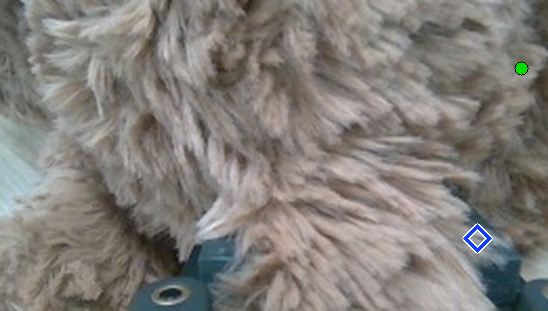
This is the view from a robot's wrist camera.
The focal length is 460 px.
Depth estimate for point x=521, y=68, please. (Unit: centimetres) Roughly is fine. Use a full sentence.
In this image, the depth of point x=521, y=68 is roughly 8 cm.
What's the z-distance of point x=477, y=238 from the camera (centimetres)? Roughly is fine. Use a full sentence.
The distance between the lens and point x=477, y=238 is 7 cm.
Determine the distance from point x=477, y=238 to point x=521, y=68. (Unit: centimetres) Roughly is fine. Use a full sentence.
Between point x=477, y=238 and point x=521, y=68, the distance is 3 cm.
